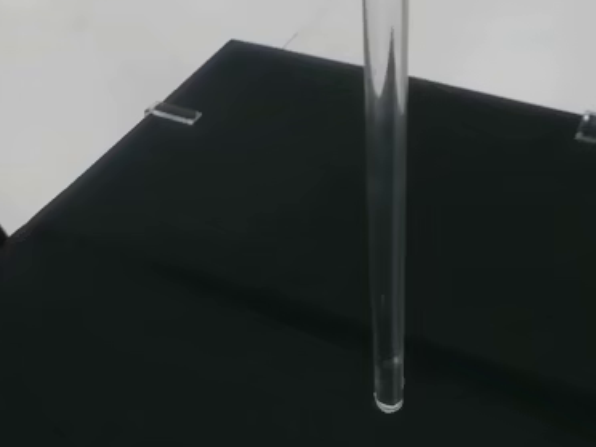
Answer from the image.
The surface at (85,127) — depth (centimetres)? 207.5 cm
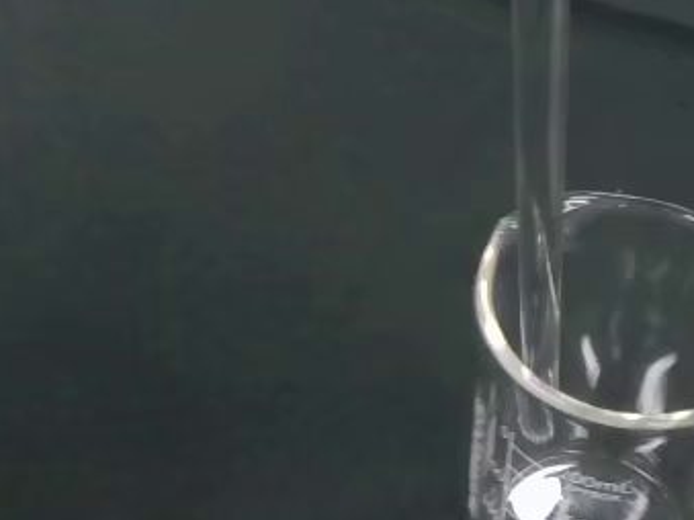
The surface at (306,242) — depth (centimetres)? 42.2 cm
